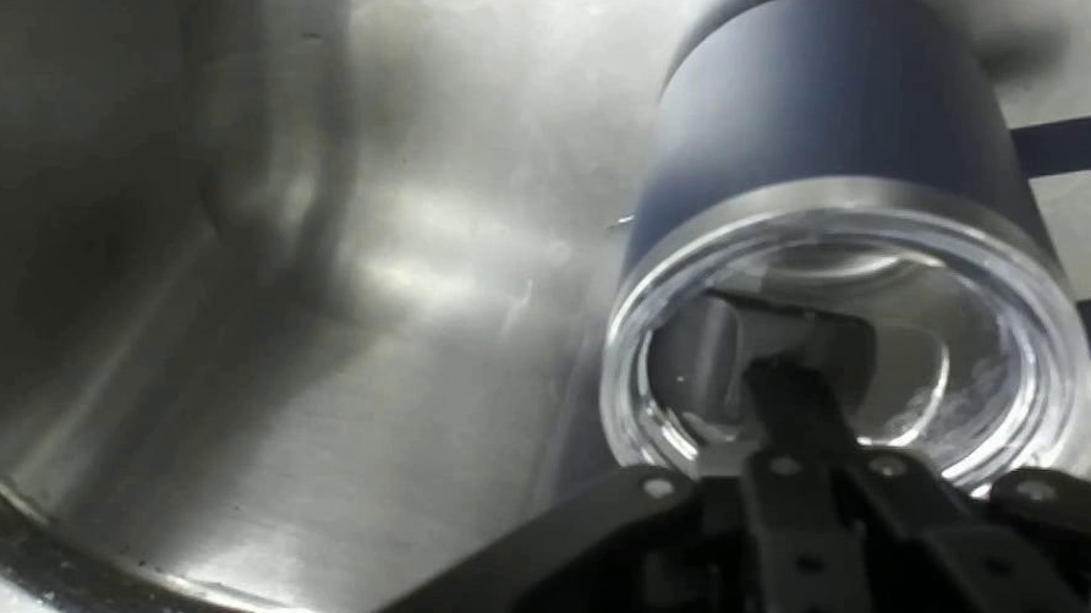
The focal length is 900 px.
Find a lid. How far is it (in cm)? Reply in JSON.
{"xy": [881, 294], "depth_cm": 17.2}
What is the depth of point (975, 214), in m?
0.154
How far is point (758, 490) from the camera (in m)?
0.120
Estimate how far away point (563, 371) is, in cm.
28.5
